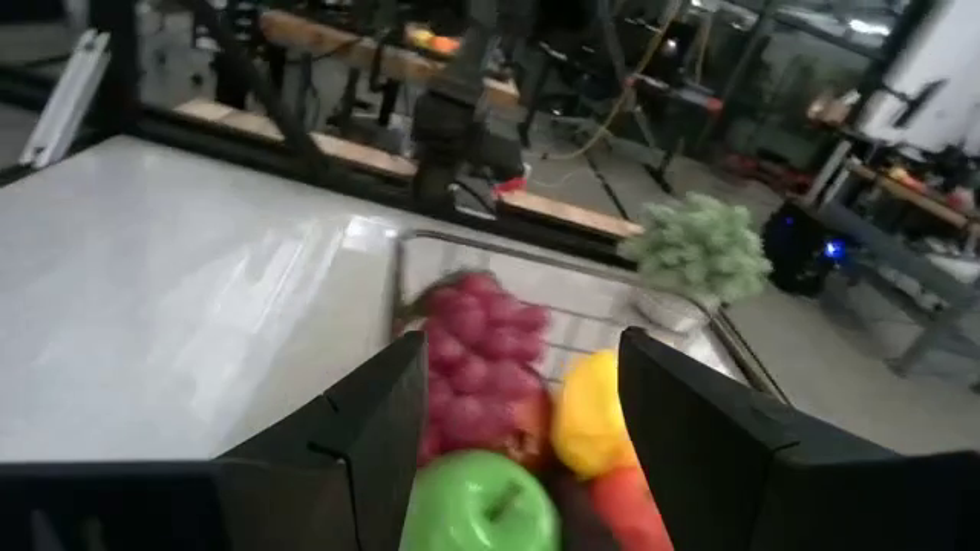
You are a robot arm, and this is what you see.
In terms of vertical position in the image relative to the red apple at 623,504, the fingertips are further up.
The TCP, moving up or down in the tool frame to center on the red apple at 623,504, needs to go 14.3 cm down.
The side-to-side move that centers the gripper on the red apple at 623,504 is 5.9 cm right.
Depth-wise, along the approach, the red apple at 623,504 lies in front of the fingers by 9.8 cm.
